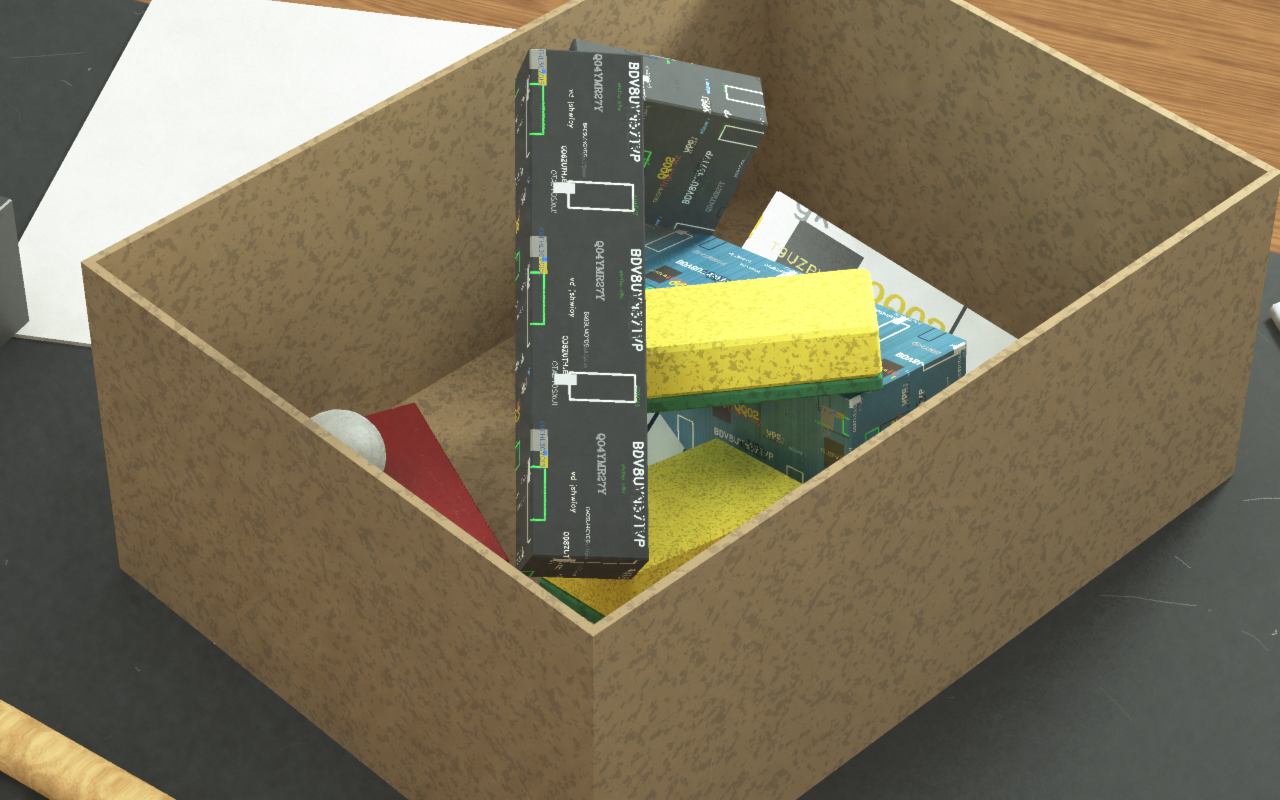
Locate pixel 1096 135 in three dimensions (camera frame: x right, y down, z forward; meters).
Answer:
(0.201, -0.116, 1.485)

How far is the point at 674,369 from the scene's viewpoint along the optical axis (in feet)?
4.411

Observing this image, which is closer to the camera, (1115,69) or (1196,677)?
(1196,677)

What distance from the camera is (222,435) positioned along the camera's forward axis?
1346mm

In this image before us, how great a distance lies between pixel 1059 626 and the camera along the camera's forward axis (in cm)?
145.3

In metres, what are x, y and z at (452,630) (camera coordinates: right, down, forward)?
(-0.071, 0.087, 1.280)

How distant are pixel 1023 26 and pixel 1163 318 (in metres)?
1.626

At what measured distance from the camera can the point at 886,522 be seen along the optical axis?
1.319m

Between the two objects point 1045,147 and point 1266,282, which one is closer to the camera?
point 1045,147

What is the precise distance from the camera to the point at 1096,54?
296.6 centimetres

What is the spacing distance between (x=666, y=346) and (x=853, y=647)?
0.141m

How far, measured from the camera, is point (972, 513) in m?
1.366

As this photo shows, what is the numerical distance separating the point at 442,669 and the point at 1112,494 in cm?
32.2

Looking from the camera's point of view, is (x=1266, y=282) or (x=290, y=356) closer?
(x=290, y=356)

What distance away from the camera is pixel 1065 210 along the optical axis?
4.997 ft

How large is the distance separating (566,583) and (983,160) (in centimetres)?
32.4

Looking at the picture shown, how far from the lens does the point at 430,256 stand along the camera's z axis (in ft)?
4.993
